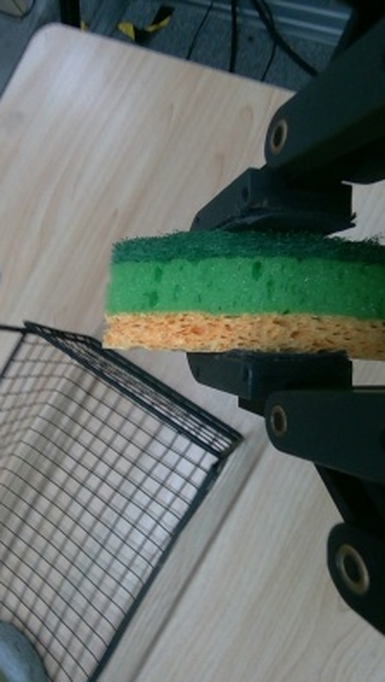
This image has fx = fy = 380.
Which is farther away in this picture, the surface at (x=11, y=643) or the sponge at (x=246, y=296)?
surface at (x=11, y=643)
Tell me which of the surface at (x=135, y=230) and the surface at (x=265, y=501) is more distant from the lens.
surface at (x=135, y=230)
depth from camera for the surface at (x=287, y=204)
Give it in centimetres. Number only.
7.4
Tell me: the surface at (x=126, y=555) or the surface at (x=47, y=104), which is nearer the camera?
surface at (x=126, y=555)
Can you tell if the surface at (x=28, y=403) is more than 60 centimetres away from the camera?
No.
